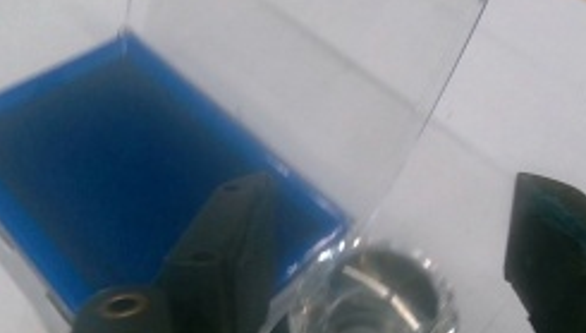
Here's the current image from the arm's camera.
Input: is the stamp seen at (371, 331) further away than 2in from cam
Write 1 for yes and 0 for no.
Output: 1
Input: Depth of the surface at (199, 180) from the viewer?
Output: 18.8cm
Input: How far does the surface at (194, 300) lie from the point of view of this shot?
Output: 7.5cm
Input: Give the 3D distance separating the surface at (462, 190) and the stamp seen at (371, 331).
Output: 12.1cm
